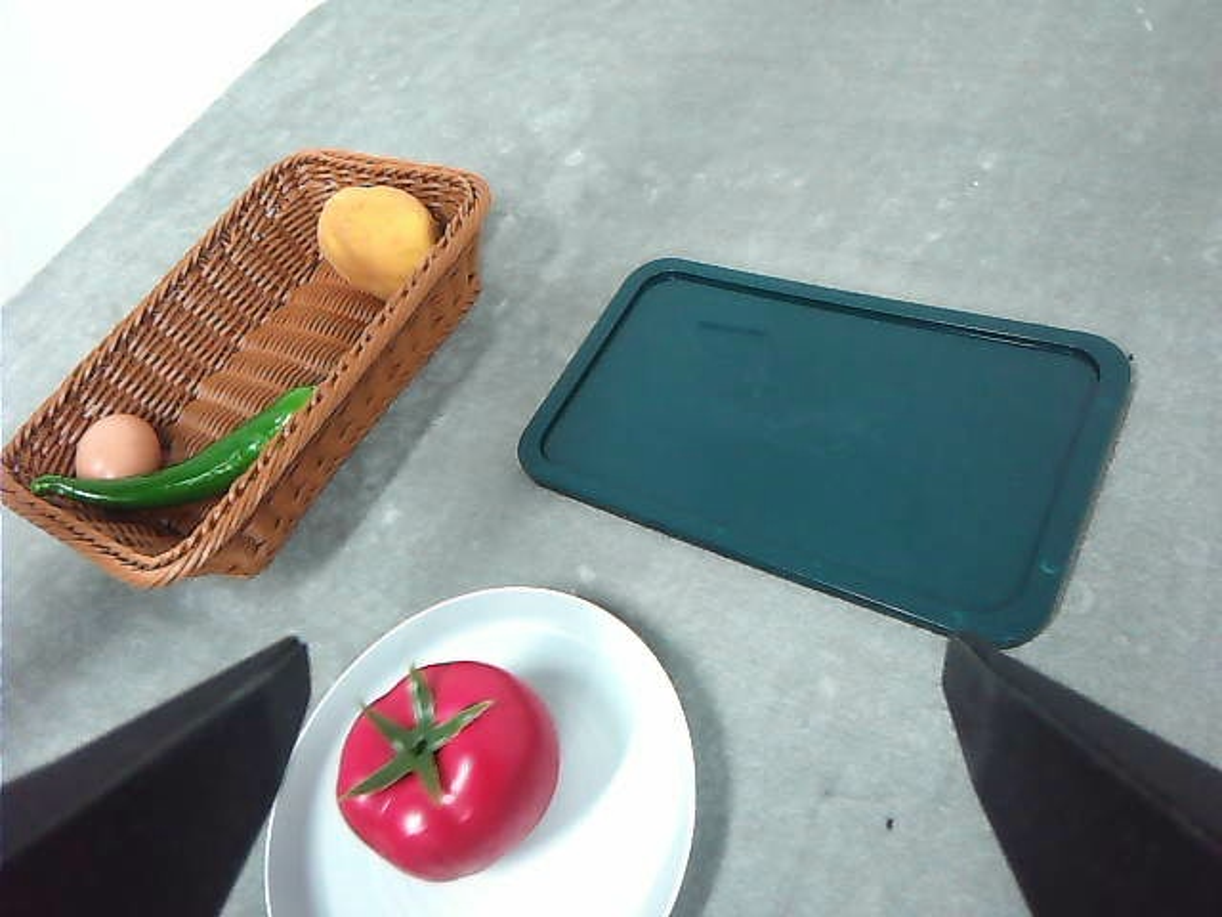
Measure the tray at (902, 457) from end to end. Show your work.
Actual span ~ 26.4 cm
Opposite edges: (591, 336), (1087, 508)
Span in the image = sqrt((1087 - 591)**2 + (508 - 336)**2) = 525 px
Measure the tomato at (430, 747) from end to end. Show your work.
Actual span ~ 7.7 cm
Opposite edges: (380, 697), (522, 839)
Span in the image = sqrt((522 - 380)**2 + (839 - 697)**2) = 201 px
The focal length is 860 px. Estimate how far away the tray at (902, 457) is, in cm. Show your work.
Depth = focal length * actual span / span in the image = 860 * 26.4 / 525 = 43.2 cm
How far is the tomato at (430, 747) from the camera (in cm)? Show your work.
Depth = focal length * actual span / span in the image = 860 * 7.7 / 201 = 32.9 cm
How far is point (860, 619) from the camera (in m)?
0.364
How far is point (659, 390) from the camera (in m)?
0.460
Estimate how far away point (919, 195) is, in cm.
49.1
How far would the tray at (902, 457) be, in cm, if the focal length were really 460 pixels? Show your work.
Depth = focal length * actual span / span in the image = 460 * 26.4 / 525 = 23.1 cm
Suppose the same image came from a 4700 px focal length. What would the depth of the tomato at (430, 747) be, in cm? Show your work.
Depth = focal length * actual span / span in the image = 4700 * 7.7 / 201 = 180.0 cm
